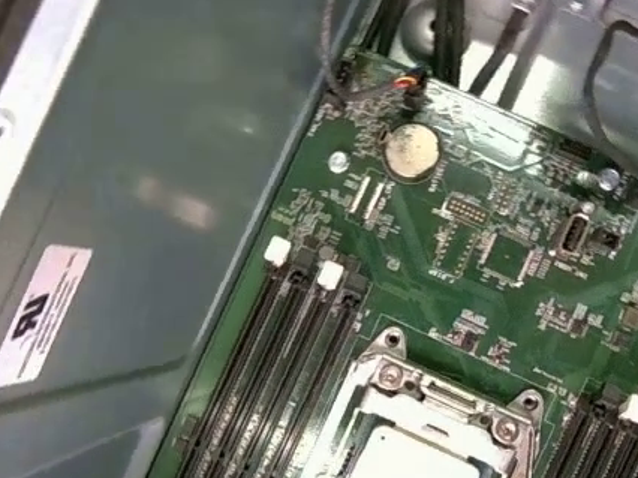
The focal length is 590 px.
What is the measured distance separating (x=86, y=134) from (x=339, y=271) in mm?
109

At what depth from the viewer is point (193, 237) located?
18.0cm

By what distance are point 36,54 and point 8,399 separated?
0.073 metres

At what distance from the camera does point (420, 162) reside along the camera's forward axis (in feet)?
0.714

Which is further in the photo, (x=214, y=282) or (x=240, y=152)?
(x=214, y=282)

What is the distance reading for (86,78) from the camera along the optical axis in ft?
0.352

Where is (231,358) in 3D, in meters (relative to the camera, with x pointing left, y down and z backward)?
(0.032, 0.045, -0.221)

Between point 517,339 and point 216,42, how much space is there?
143mm

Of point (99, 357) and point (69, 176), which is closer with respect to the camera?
point (69, 176)

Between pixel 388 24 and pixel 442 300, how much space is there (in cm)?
11.4

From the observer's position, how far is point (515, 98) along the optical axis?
235mm

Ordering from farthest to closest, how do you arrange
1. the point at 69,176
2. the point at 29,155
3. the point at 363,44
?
1. the point at 363,44
2. the point at 69,176
3. the point at 29,155

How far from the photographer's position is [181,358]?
213 millimetres

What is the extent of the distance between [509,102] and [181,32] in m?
0.150

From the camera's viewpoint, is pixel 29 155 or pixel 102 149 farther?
pixel 102 149

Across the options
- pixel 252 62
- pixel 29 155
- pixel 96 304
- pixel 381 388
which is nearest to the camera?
pixel 29 155

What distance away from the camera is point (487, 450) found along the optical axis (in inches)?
7.90

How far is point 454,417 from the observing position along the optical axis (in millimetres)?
205

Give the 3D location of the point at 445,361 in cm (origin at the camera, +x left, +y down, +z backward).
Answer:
(-4.7, 4.6, -21.4)

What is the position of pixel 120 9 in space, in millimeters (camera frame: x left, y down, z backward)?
(34, -39, -109)

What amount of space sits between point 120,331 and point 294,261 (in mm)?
68

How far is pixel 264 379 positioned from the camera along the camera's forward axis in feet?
0.722

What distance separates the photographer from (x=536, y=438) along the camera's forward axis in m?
0.204
